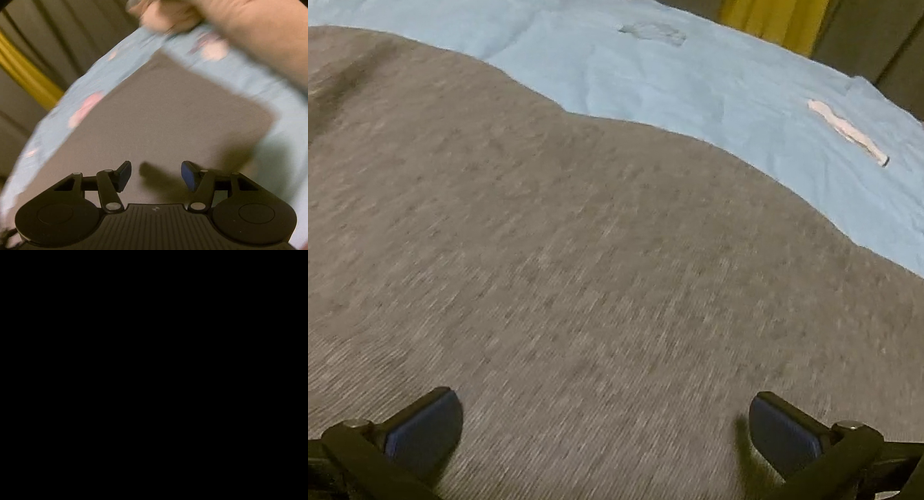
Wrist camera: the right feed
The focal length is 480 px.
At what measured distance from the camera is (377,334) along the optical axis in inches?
5.83

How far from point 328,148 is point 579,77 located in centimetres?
19.7

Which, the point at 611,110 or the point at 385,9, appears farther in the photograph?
the point at 385,9

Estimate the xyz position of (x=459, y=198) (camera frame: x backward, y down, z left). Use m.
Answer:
(-0.195, -0.022, 0.065)

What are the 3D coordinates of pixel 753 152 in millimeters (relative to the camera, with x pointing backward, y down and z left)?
(-326, -69, -96)

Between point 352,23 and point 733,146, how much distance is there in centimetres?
33.2

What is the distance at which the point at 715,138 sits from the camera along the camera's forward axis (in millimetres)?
325

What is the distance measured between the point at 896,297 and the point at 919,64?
1175mm

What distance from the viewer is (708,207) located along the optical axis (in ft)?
0.729

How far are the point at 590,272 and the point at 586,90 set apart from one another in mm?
189

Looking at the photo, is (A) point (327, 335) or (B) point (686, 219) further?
(B) point (686, 219)

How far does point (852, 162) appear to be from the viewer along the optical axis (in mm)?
360

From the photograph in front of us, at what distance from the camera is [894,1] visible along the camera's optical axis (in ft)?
3.094

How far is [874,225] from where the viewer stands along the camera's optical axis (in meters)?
0.306

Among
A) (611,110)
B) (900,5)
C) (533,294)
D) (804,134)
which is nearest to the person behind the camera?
(533,294)

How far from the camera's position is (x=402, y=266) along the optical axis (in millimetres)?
168

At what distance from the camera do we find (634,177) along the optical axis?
0.225m

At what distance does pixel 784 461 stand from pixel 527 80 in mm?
291

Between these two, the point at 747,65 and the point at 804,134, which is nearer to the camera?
the point at 804,134

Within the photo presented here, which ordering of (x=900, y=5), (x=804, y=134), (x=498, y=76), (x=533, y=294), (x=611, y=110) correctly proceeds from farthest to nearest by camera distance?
(x=900, y=5) → (x=804, y=134) → (x=611, y=110) → (x=498, y=76) → (x=533, y=294)

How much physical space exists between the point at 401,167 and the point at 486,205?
0.147 feet

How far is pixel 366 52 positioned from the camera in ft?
0.754

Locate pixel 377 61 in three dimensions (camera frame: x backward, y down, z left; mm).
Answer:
(-236, -109, 133)
